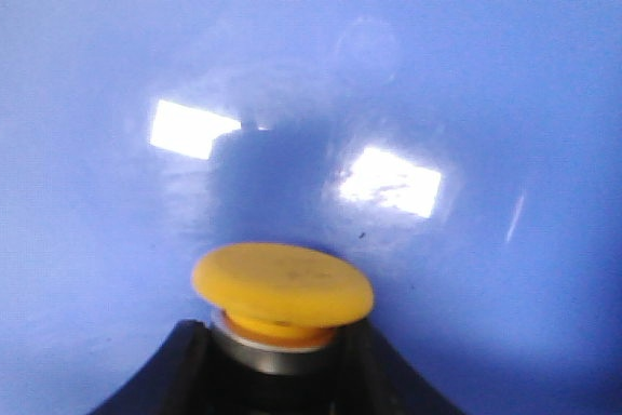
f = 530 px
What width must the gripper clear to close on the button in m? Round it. 0.04 m
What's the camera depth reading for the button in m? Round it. 0.11 m
